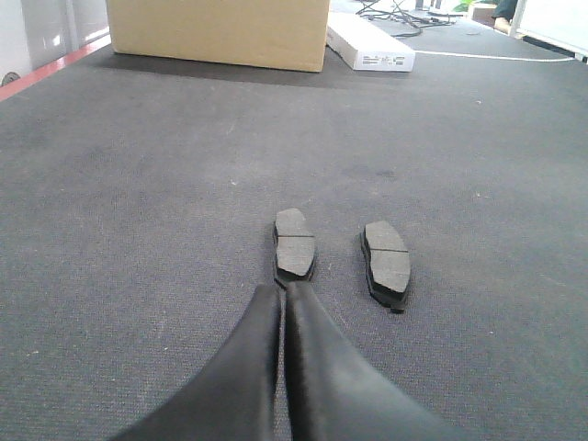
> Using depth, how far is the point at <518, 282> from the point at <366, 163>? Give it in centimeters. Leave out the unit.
24.2
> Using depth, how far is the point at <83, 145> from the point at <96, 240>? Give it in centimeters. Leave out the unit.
21.1
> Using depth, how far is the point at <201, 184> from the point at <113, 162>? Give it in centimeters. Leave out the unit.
11.4
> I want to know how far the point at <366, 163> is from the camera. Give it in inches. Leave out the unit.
22.5
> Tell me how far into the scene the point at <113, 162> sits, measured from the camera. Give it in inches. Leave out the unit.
20.6
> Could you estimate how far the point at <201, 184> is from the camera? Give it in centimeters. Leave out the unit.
49.3
